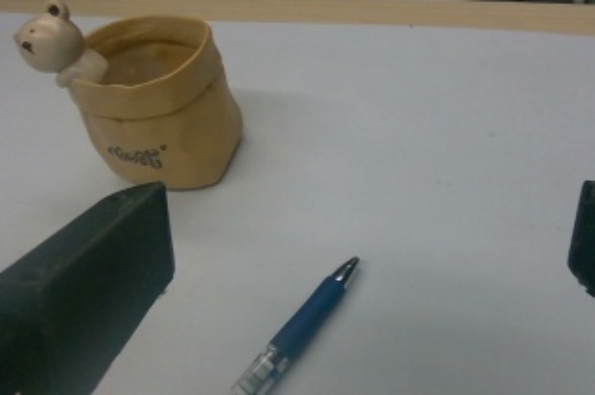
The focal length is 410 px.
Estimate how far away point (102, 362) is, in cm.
6.8
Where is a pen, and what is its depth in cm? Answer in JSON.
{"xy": [290, 339], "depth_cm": 16.6}
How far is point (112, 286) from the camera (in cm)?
6.9
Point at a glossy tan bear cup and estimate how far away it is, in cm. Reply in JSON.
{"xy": [160, 110], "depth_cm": 19.5}
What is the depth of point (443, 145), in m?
0.24
